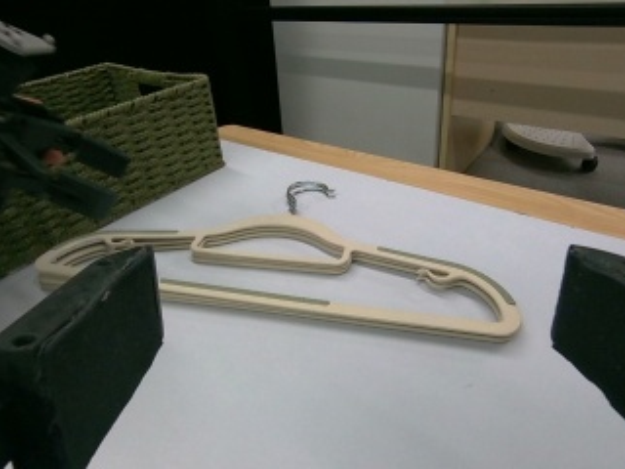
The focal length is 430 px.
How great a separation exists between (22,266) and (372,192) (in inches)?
14.65

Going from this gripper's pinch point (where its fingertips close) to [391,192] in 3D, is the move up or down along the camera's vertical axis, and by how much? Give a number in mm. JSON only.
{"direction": "up", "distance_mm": 54}

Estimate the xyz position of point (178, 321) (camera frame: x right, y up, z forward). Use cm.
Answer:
(-10.7, -7.0, 34.2)

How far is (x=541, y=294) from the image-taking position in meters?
0.328

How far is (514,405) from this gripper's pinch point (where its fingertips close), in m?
0.204

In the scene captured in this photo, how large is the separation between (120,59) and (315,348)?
1197mm

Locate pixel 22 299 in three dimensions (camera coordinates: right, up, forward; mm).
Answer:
(-262, -59, 384)

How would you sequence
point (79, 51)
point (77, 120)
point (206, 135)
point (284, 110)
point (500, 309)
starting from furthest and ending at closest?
point (284, 110) → point (79, 51) → point (206, 135) → point (77, 120) → point (500, 309)

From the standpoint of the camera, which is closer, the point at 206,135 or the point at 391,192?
the point at 391,192

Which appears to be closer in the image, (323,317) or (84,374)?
(84,374)

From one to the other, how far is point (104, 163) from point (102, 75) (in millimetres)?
380

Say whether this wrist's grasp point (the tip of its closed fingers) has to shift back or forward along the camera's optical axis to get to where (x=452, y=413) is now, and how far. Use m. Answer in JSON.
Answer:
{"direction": "forward", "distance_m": 0.141}

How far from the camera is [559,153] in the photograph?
171.4 cm

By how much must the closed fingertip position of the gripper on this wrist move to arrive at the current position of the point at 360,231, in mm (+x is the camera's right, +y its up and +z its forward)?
(38, 9, 312)

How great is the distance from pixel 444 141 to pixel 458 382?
141.0 centimetres

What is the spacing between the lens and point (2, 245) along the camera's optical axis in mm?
406

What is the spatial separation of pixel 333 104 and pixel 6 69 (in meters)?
1.494

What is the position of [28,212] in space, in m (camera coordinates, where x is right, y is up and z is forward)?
(-0.277, 0.022, 0.415)

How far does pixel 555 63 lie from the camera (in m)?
1.240

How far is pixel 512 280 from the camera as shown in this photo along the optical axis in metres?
0.344

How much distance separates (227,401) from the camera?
0.902ft

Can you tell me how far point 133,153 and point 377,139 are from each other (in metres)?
1.321

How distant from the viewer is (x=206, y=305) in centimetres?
35.4

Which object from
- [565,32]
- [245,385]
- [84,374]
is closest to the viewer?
[84,374]

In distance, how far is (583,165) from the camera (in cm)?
172.6

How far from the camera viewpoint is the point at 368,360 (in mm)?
292

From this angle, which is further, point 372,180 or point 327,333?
point 372,180
